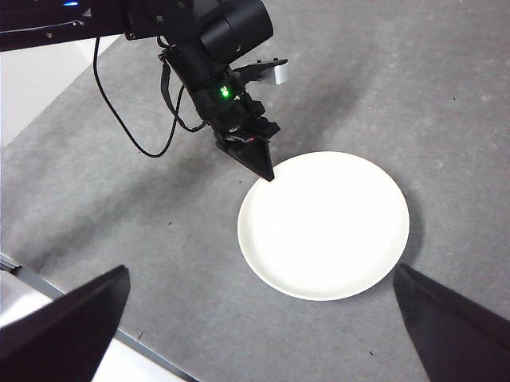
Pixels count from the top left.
Taken left-right from the claw, the white plate near 323,223 is located 8 centimeters to the right.
In the pointing direction, the distance still to close between the jaws and the white plate near 323,223 is 31 centimeters.
